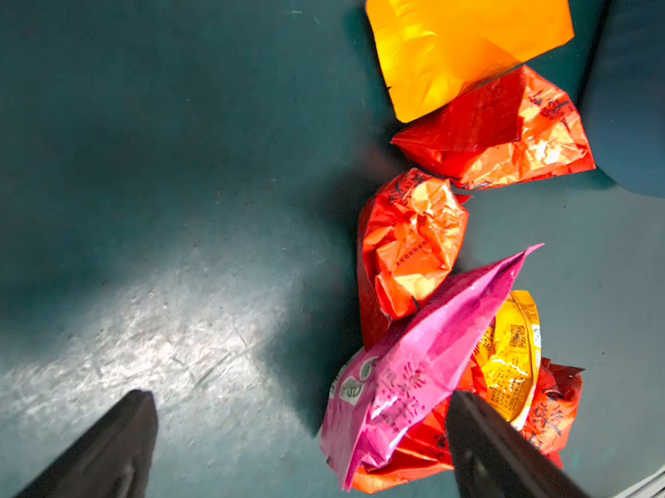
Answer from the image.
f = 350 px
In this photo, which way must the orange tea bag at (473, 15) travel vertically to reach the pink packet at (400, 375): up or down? down
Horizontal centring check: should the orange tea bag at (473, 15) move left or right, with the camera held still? left
